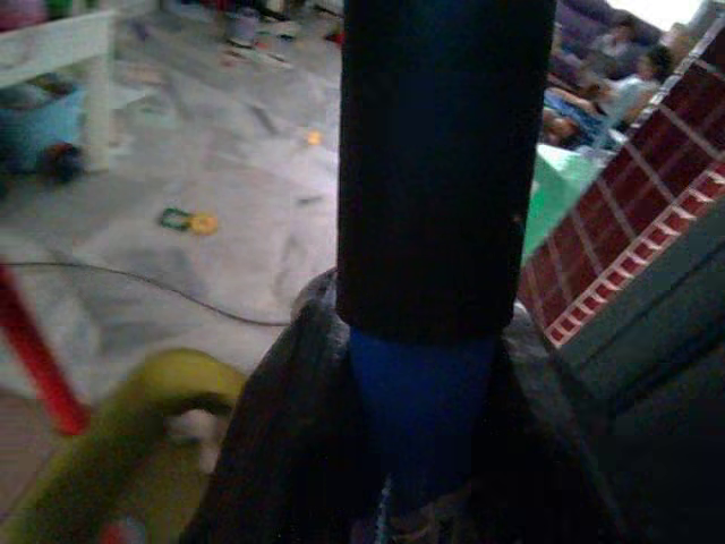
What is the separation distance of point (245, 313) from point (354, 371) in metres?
1.040

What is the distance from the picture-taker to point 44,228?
1.028 meters

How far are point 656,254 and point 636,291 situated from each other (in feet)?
0.153

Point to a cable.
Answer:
(151,281)

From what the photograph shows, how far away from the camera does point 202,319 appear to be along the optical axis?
1.011m

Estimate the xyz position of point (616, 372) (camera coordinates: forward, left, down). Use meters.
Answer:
(0.506, -0.279, 0.115)

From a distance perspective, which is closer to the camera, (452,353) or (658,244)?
(452,353)

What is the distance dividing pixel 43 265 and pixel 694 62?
113.8cm

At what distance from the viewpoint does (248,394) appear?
0.061 m

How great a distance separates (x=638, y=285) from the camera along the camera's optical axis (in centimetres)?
46.3

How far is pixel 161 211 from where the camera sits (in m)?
1.201

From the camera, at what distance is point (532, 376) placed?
0.061 meters

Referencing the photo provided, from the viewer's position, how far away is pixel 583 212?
572mm

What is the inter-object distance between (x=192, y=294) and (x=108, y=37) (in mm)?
605

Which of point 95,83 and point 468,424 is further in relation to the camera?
point 95,83

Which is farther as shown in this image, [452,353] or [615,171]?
[615,171]

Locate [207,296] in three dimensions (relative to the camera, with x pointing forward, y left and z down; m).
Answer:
(1.060, 0.353, 0.067)

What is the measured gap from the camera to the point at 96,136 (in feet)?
3.827
